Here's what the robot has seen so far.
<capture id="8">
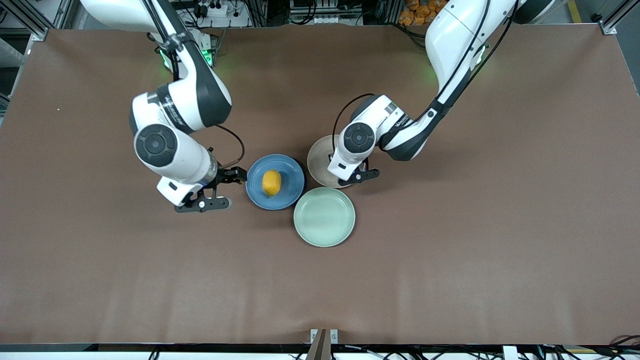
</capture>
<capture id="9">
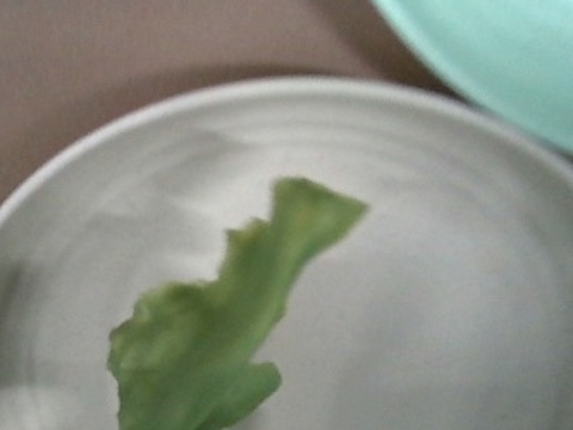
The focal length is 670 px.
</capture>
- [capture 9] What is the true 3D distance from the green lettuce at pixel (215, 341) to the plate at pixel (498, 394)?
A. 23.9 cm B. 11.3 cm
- B.
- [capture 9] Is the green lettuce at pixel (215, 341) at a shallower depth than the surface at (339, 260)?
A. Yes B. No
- A.
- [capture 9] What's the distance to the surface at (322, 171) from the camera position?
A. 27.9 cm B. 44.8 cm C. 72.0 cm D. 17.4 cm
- D.
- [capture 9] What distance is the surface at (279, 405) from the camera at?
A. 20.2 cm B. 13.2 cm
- A.
